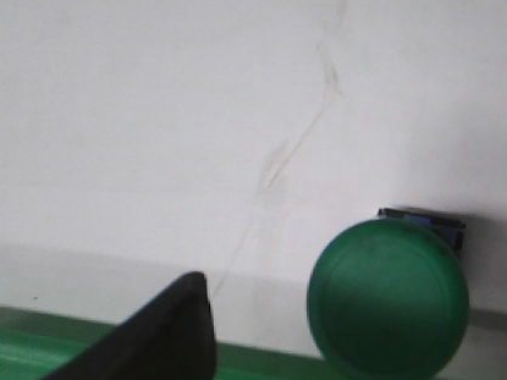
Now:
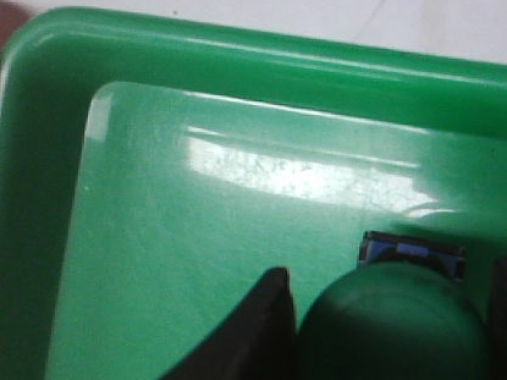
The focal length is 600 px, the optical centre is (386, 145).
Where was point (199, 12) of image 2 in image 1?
[57, 300]
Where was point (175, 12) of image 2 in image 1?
[35, 300]
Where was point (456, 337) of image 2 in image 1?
moved
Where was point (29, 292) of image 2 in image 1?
out of view
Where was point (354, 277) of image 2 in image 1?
moved
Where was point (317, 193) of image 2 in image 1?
out of view
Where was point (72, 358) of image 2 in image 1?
out of view
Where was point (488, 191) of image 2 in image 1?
out of view
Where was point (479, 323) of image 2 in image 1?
on the gripper
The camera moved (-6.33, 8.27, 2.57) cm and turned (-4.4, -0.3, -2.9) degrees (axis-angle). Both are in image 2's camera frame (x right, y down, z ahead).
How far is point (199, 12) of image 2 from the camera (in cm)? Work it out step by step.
In image 1: (57, 300)
Lens distortion: small
Without the rotation = (57, 300) rotated by (4.4, 0.3, 2.9) degrees = (60, 235)
Parallax in y = 235 − 12 = 223 px
Pixels from centre = 235 − 145 = 90 px
Depth = (focal length × move down − pixels from centre × move ahead) ÷ parallax = (600 × 8.27 − 90 × 2.57) ÷ 223 = (4962 − 231.3) ÷ 223 = 4730.7 ÷ 223 = 21.2 cm
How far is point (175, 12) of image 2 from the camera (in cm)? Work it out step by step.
In image 1: (35, 300)
Lens distortion: small
Without the rotation = (35, 300) rotated by (4.4, 0.3, 2.9) degrees = (38, 234)
Parallax in y = 234 − 12 = 222 px
Pixels from centre = 234 − 145 = 89 px
Depth = (focal length × move down − pixels from centre × move ahead) ÷ parallax = (600 × 8.27 − 89 × 2.57) ÷ 222 = (4962 − 228.73) ÷ 222 = 4733.27 ÷ 222 = 21.3 cm
